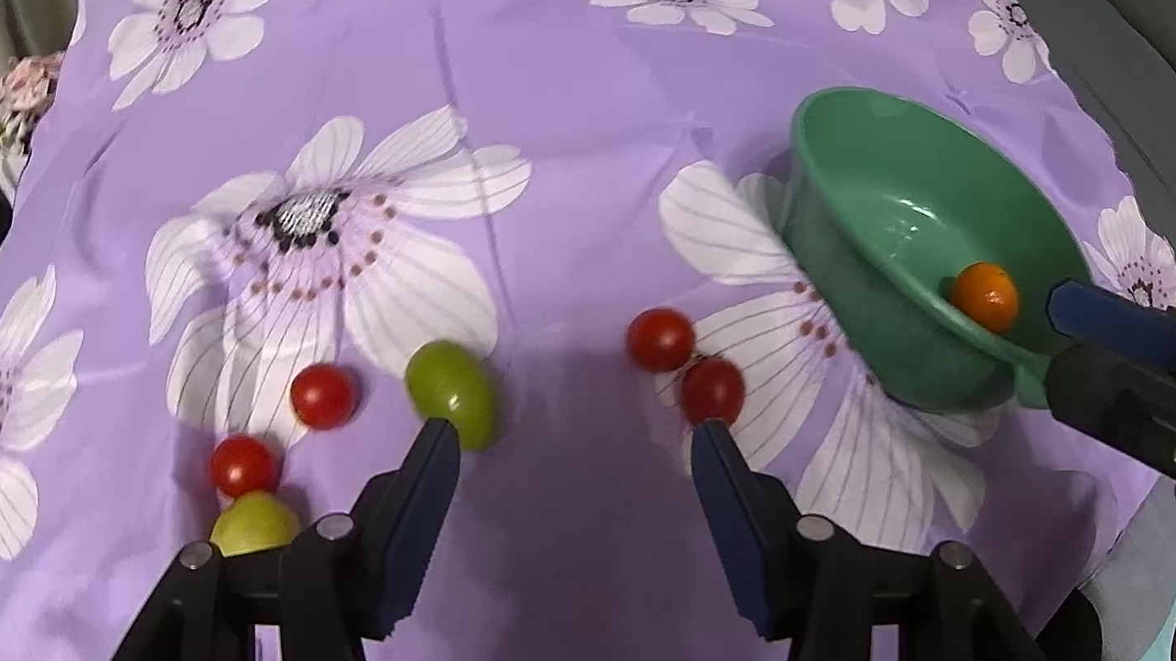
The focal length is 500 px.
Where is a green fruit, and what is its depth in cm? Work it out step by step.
Pixel: (449, 386)
Edge pixels: (411, 357), (496, 423)
Span in pixels = sqrt((496 - 411)**2 + (423 - 357)**2) = 108 px
Physical span ~ 4.1 cm
Distance from the camera = focal length * physical span / span in pixels = 500 * 4.1 / 108 = 19.0 cm
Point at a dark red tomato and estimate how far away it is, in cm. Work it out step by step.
Pixel: (659, 338)
Edge pixels: (627, 342), (695, 338)
Span in pixels = sqrt((695 - 627)**2 + (342 - 338)**2) = 68 px
Physical span ~ 2.9 cm
Distance from the camera = focal length * physical span / span in pixels = 500 * 2.9 / 68 = 21.3 cm
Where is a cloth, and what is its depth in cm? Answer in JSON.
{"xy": [481, 89], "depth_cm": 35.1}
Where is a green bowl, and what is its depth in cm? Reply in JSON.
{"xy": [896, 197], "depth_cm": 29.1}
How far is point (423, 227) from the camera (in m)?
0.239
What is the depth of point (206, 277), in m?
0.196
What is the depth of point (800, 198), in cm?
21.2
